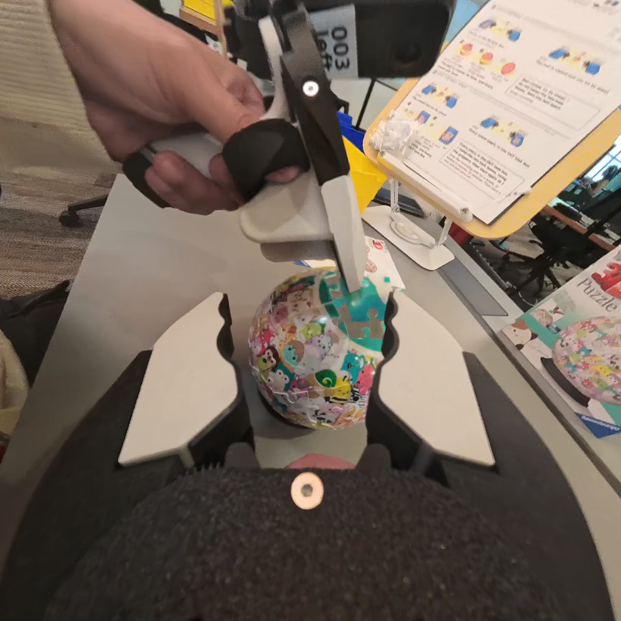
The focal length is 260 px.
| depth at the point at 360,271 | 0.14 m. |
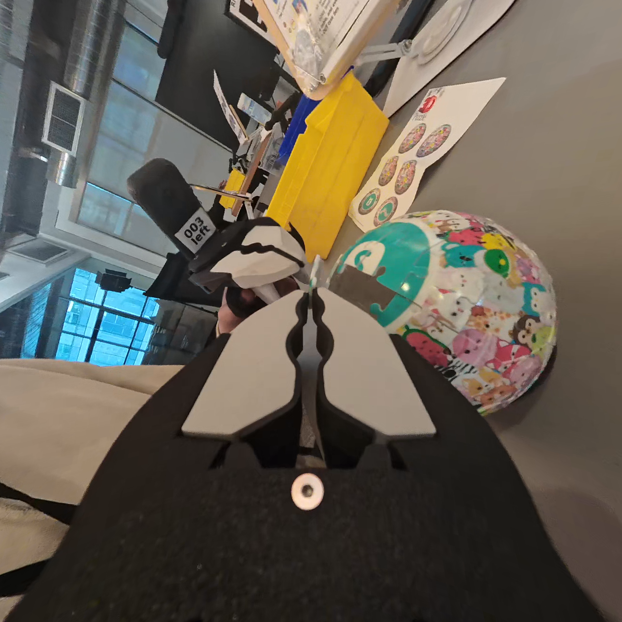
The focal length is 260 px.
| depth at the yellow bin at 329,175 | 0.44 m. |
